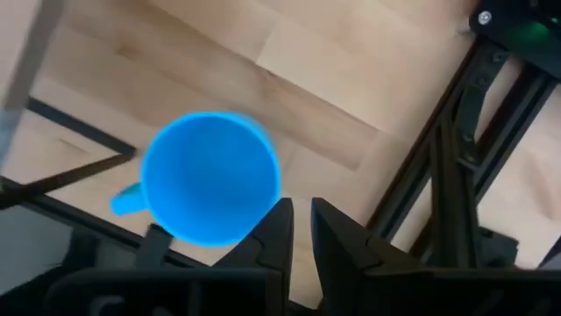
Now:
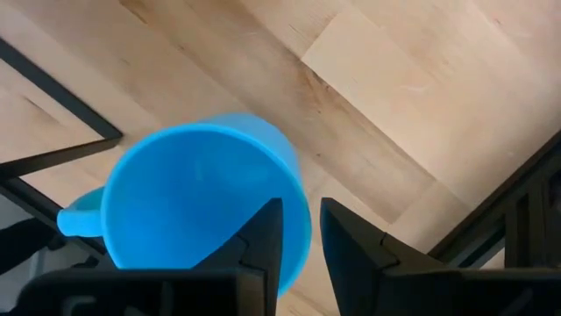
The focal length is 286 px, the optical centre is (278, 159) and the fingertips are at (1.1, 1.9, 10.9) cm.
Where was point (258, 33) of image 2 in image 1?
[220, 52]
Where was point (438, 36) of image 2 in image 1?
[351, 25]
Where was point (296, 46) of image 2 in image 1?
[250, 55]
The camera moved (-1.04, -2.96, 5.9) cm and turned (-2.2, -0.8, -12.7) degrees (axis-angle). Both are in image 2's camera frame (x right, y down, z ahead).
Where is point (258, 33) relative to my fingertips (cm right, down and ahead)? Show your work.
In image 1: (220, 52)
Lens distortion: small
Corrected for the turn = (220, 52) rotated by (2.2, 0.8, 12.7) degrees = (250, 30)
Disparity in x = 250 − 258 = -8 px, too small to triangulate
Depth by eye ≈ 18.0 cm
Right of the camera = (x − centre x) × depth / focal length = (258 − 278) × 18.0 / 286 = -1.3 cm
Down from the camera = (y − centre y) × depth / focal length = (33 − 159) × 18.0 / 286 = -7.9 cm
Offset = (right, down, depth) − fingertips = (-1.3, -7.9, 18.0) − (1.1, 1.9, 10.9) = (-2.4, -9.8, 7.1) cm
If I closed now, would that point be between the fingertips? no
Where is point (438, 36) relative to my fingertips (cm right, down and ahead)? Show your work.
In image 1: (351, 25)
Lens distortion: small
Corrected for the turn = (351, 25) rotated by (2.2, 0.8, 12.7) degrees = (386, 31)
Disparity in x = 386 − 438 = -52 px
Pixels from centre = 386 − 278 = 108 px
Depth = (focal length × move right − pixels from centre × move ahead) / disparity = (286 × (-1.04) − 108 × 5.9) / (-52) = (-297.44 − 637.2) / (-52) = -934.64 / (-52) = 18.0 cm
Right of the camera = (x − centre x) × depth / focal length = (438 − 278) × 18.0 / 286 = 10.1 cm
Down from the camera = (y − centre y) × depth / focal length = (36 − 159) × 18.0 / 286 = -7.7 cm
Offset = (right, down, depth) − fingertips = (10.1, -7.7, 18.0) − (1.1, 1.9, 10.9) = (9.0, -9.6, 7.1) cm
If I closed now, would that point be between the fingertips? no
